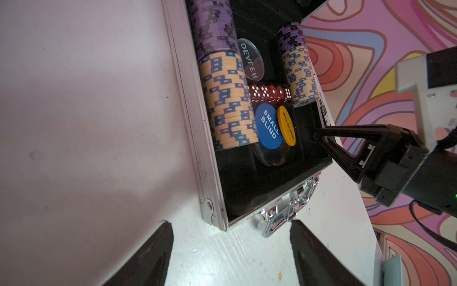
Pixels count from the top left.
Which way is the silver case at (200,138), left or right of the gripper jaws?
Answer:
left
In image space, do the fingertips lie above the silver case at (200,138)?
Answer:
no
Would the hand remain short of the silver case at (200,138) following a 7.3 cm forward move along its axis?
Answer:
no
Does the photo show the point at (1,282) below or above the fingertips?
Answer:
below
